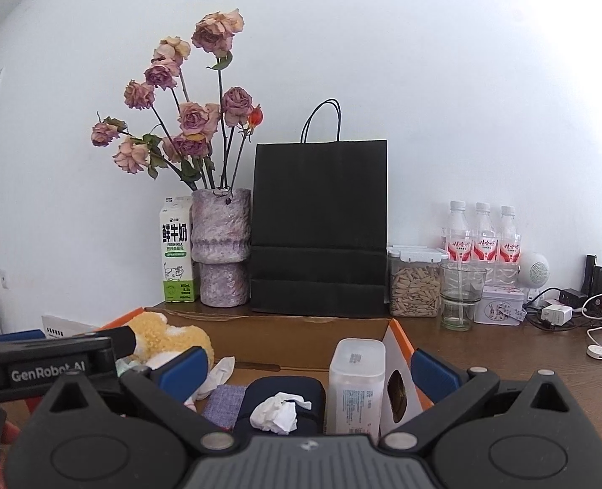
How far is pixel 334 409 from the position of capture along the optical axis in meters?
0.205

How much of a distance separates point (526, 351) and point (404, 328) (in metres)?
0.216

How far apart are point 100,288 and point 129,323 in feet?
2.279

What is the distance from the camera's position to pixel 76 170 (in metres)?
0.800

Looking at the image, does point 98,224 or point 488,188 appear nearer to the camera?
point 488,188

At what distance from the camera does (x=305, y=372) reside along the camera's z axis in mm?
351

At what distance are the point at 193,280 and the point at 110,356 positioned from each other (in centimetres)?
54.9

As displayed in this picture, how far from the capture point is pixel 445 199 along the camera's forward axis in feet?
2.002

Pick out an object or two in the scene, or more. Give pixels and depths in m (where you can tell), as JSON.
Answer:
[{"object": "lilac cloth", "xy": [222, 401], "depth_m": 0.277}, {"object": "wooden table", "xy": [569, 361], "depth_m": 0.305}, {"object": "white container", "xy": [355, 386], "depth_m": 0.199}, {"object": "dark blue case", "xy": [285, 388]}, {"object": "open cardboard box", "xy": [302, 342], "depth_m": 0.354}, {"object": "crumpled tissue", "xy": [280, 412], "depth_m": 0.180}]

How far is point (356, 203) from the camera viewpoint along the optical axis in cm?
54.1

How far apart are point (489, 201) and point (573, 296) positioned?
1.005 feet

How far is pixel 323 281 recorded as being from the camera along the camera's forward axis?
56.4 centimetres

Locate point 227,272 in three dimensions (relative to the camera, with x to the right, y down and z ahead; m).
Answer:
(-0.148, 0.054, 0.615)

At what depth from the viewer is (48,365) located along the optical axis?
10.3 centimetres

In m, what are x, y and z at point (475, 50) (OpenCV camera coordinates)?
(0.407, -0.479, 0.556)

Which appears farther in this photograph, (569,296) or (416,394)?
(569,296)

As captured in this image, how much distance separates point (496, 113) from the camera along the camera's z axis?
0.565m

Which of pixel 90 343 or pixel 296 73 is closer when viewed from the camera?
pixel 90 343
